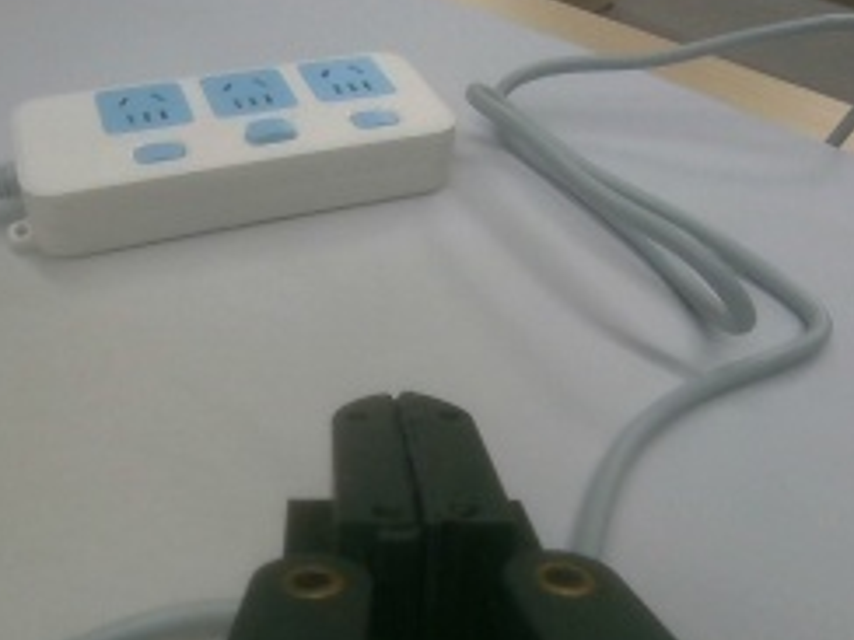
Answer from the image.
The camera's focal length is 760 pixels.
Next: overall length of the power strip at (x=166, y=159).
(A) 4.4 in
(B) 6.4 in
(B) 6.4 in
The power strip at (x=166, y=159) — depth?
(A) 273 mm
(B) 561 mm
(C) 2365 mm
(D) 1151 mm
(A) 273 mm
